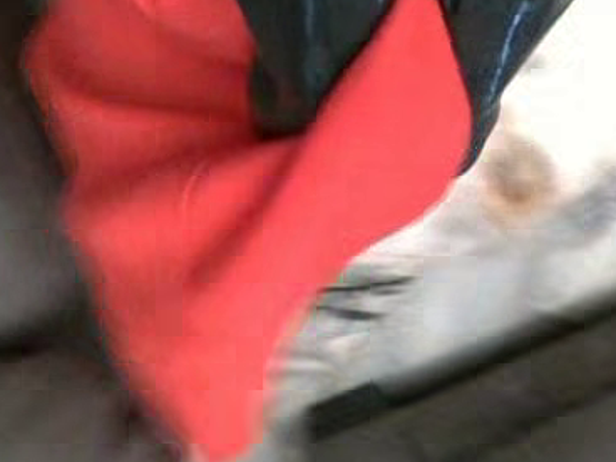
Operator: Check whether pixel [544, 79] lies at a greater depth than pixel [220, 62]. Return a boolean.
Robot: true
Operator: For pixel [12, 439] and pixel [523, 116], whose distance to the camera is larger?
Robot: pixel [523, 116]
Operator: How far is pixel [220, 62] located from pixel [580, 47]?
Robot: about 0.872 meters
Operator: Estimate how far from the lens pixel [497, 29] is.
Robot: about 0.058 meters
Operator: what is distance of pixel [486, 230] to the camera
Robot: about 1.000 meters
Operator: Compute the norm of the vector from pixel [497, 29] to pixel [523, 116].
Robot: about 0.891 meters
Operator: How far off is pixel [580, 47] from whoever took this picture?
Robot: about 0.849 meters
